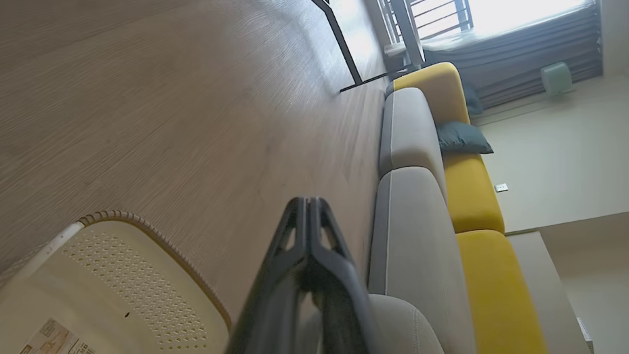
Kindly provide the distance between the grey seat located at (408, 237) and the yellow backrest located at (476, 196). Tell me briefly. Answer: Close to 1.00 metres.
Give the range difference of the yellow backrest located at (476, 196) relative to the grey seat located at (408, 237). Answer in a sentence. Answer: The yellow backrest located at (476, 196) is 0.73 metres farther back.
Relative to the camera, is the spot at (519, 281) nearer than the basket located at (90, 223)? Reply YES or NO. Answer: NO
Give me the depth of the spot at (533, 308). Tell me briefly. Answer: 1.55 metres or so.
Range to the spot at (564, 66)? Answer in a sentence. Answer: Its depth is about 2.91 metres.
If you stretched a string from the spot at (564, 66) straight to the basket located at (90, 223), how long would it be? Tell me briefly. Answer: About 3.75 metres apart.
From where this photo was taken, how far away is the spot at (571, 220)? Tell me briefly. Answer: 2.09 metres from the camera.
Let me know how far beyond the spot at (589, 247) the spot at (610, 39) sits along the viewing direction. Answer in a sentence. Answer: I'd say 0.67 metres.
